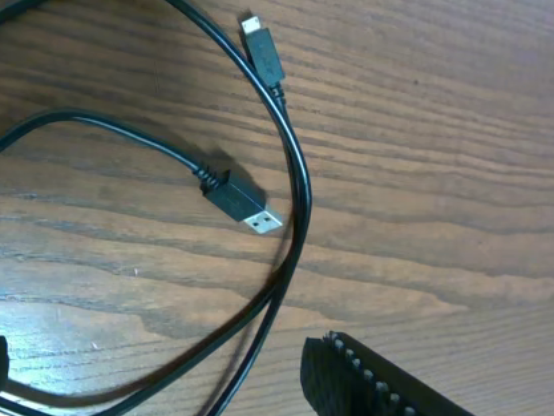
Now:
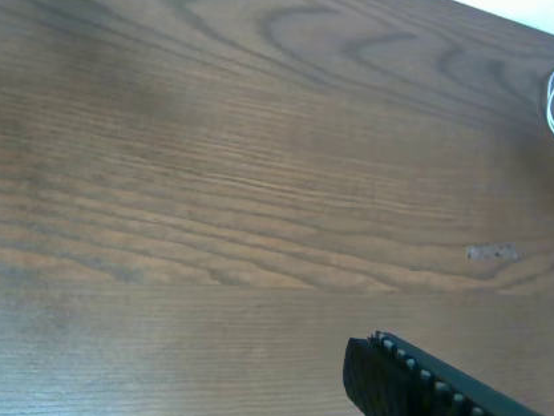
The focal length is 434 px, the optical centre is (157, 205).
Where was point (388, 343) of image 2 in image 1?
on the gripper
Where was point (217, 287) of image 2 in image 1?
[159, 347]
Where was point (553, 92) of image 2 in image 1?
out of view
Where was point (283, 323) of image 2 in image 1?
[279, 392]
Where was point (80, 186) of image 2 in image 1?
out of view
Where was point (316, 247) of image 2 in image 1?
[354, 250]
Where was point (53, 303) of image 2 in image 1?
out of view
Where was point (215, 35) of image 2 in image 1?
out of view
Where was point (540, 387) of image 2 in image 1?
out of view
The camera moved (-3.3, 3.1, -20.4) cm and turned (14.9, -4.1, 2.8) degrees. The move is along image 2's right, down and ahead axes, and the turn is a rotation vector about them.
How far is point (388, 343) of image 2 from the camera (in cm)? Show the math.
Same point in image 1: it moves with the camera, so can't triangulate
Depth by eye: about 8.9 cm
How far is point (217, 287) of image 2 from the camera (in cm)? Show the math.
Same point in image 1: (159, 347)
Lens distortion: small
Without the rotation = (159, 347) rotated by (-14.9, 4.1, -2.8) degrees = (204, 487)
Parallax in y = 487 - 287 = 200 px
Pixels from centre = 487 - 205 = 282 px
Depth = (focal length * move down - pixels from centre * move ahead) / parallax = (434 * 3.1 - 282 * (-20.4)) / 200 = (1345.4 - (-5752.8)) / 200 = 7098.2 / 200 = 35.5 cm
